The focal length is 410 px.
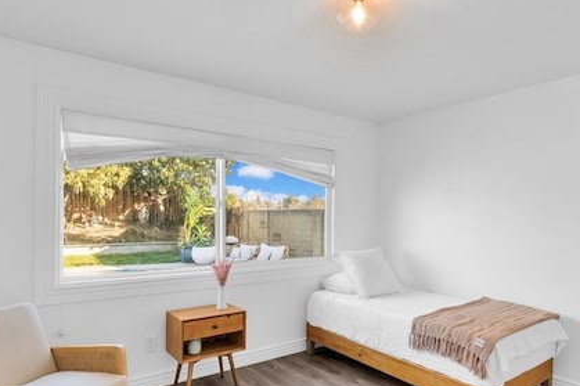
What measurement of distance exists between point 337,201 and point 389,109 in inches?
41.1

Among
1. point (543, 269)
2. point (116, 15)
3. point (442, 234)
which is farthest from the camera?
point (442, 234)

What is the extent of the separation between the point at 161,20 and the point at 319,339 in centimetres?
279

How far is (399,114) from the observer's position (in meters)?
4.12

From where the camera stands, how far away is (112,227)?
317 centimetres

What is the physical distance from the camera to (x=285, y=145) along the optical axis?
385cm

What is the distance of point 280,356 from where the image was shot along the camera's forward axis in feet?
12.0

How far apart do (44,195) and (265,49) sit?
1.70 meters

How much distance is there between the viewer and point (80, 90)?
9.75 feet

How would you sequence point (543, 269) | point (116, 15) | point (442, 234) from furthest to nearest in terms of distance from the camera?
point (442, 234)
point (543, 269)
point (116, 15)

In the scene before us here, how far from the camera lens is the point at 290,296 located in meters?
3.79

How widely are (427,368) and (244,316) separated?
142 cm

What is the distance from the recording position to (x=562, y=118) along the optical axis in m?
2.89

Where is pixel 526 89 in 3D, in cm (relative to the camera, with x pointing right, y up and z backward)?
(191, 83, -314)

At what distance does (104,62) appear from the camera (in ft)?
10.1

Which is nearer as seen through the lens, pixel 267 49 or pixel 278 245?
pixel 267 49

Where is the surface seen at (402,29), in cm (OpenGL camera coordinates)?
(65, 92, -232)

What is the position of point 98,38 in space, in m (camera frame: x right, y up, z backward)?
(-1.14, 0.93, -2.69)

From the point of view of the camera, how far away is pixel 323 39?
2521 millimetres

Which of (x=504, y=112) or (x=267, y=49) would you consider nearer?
(x=267, y=49)

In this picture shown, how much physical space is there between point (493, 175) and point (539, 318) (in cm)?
127

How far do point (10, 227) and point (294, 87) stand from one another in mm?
2186

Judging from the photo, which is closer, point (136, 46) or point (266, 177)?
point (136, 46)
